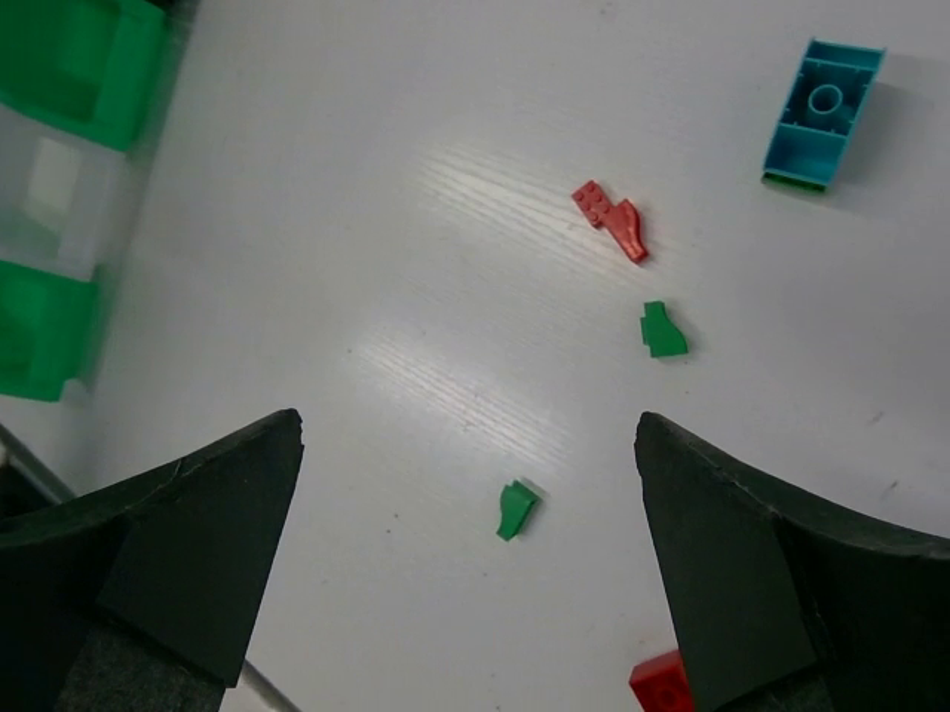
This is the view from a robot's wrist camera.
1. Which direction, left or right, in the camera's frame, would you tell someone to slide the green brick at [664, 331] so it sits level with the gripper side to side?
left
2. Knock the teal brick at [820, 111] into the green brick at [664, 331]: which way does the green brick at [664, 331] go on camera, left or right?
left
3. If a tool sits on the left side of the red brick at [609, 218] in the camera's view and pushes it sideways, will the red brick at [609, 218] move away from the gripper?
yes
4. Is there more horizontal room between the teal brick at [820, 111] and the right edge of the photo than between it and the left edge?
no
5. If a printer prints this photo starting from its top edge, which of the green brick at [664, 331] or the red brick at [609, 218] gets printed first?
the red brick
